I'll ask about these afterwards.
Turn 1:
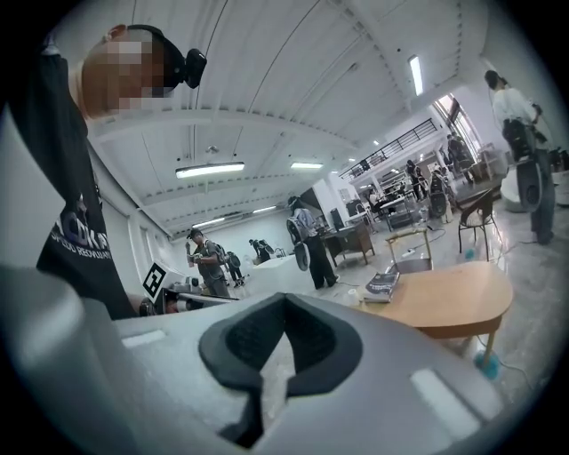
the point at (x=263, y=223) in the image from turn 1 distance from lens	5.1m.
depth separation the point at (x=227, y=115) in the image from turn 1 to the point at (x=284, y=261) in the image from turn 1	1.5m.
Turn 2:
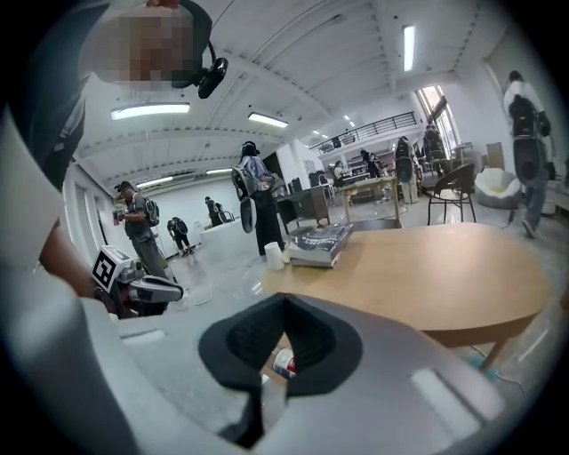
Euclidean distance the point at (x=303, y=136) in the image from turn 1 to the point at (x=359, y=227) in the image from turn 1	2.2m.
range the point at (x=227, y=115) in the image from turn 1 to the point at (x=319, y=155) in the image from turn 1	2.9m.
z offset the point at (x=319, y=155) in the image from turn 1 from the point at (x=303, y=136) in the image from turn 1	1.0m.
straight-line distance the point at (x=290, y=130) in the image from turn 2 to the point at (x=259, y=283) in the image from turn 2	4.6m.
